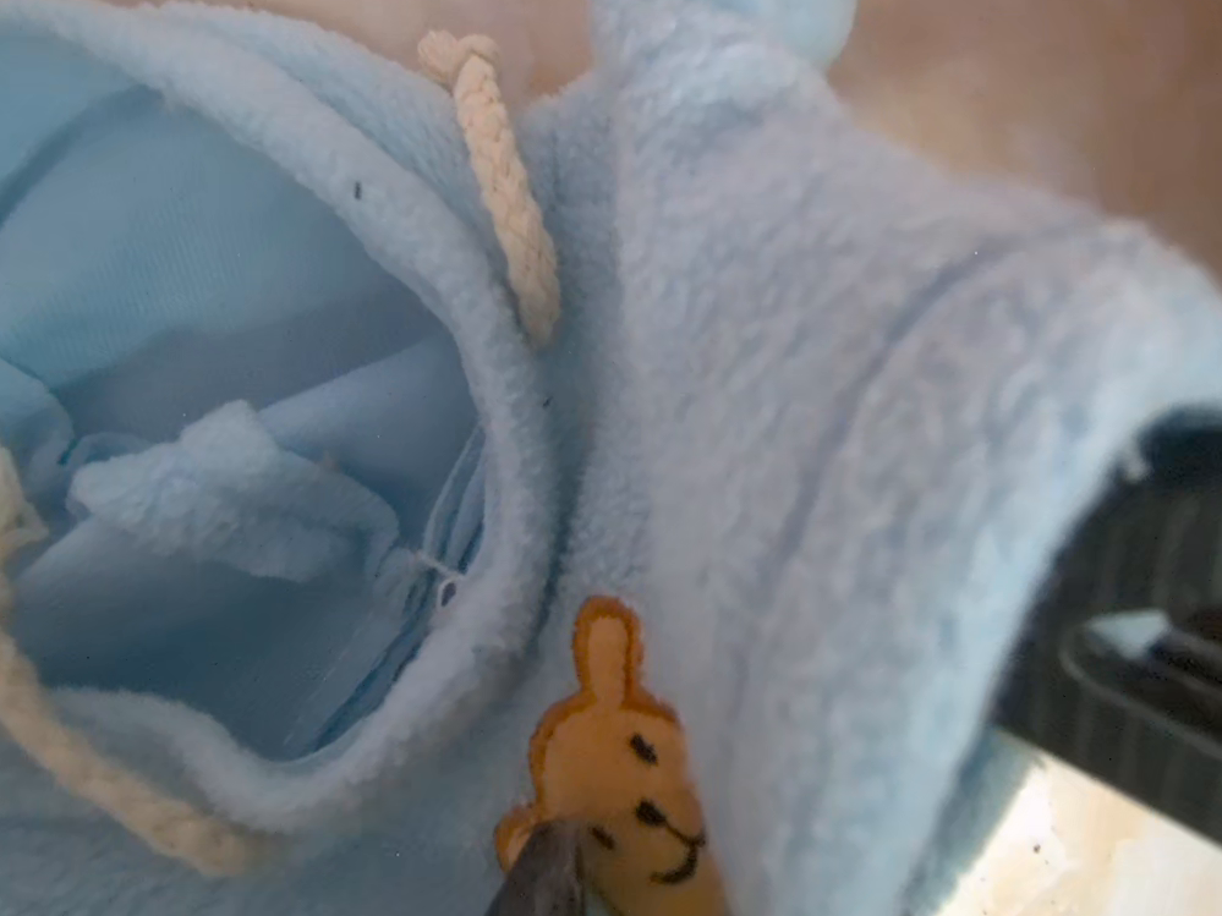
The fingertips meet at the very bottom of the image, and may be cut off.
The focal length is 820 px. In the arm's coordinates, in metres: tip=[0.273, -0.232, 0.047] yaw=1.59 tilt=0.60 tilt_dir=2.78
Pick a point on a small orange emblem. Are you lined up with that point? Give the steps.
Small orange emblem: pixel (634, 783)
Spot straight below the gripper: (681, 876)
Gap right in the picture ≈ -0.006 m
Gap up in the picture ≈ 0.011 m
Picture right, in the arm's axes = (cos(yaw), sin(yaw)) = (cos(1.59), sin(1.59)) = (-0.019, 1.000)
Picture up, in the arm's axes = (-sin(yaw), cos(yaw)) = (-1.000, -0.019)
Move = gap right × picture right + gap up × picture up = -0.006 × (-0.019, 1.000) + 0.011 × (-1.000, -0.019) = (-0.011, -0.006) m
New position = tip + move = (0.273, -0.232) + (-0.011, -0.006) = (0.262, -0.238) m
Distance to move = √((-0.011)² + (-0.006)²) = 0.013 m
Lined up (within 0.02 m)? 0.013 < 0.02, so yes
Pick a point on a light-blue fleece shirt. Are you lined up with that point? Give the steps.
Light-blue fleece shirt: pixel (138, 489)
Spot straight below the gripper: (681, 876)
Gap right in the picture ≈ -0.062 m
Gap up in the picture ≈ 0.041 m
Picture right, in the arm's axes = (cos(yaw), sin(yaw)) = (cos(1.59), sin(1.59)) = (-0.019, 1.000)
Picture up, in the arm's axes = (-sin(yaw), cos(yaw)) = (-1.000, -0.019)
Move = gap right × picture right + gap up × picture up = -0.062 × (-0.019, 1.000) + 0.041 × (-1.000, -0.019) = (-0.040, -0.063) m
New position = tip + move = (0.273, -0.232) + (-0.040, -0.063) = (0.233, -0.295) m
Distance to move = √((-0.040)² + (-0.063)²) = 0.075 m
Lined up (within 0.02 m)? 0.075 ≥ 0.02, so no
